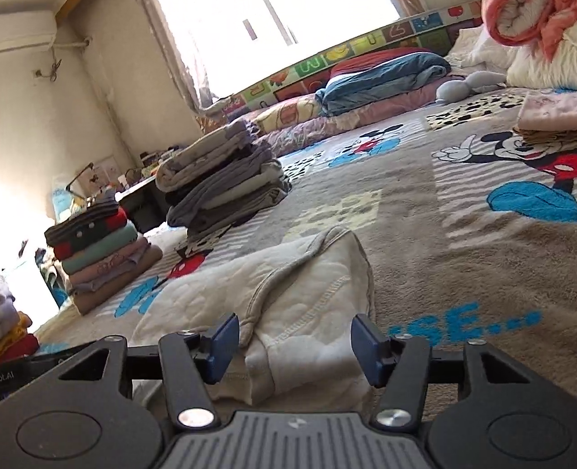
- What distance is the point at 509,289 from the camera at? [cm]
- 18.6 cm.
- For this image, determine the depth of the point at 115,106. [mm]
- 2266 mm.
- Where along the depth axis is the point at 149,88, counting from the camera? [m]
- 2.094 m.
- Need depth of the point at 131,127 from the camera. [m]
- 2.303 m.
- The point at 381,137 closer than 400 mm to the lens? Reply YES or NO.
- NO.
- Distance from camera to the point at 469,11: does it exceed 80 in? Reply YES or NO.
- NO.
